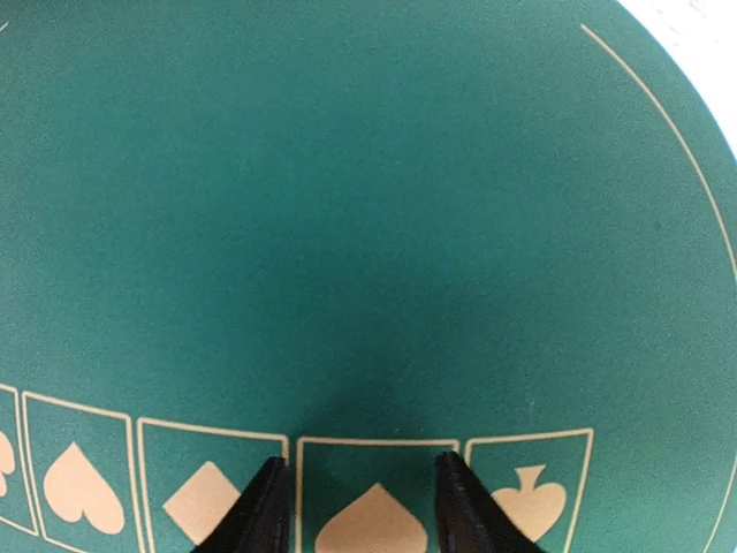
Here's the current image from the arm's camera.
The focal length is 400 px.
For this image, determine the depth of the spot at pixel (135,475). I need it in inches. I'd say 4 in.
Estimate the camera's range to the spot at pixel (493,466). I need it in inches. That's 4 in.
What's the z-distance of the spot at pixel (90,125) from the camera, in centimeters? The spot at pixel (90,125) sits about 10 cm away.
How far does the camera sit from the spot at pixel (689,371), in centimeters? 11 cm.
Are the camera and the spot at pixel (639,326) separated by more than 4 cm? yes
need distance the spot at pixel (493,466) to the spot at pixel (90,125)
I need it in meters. ~0.16 m
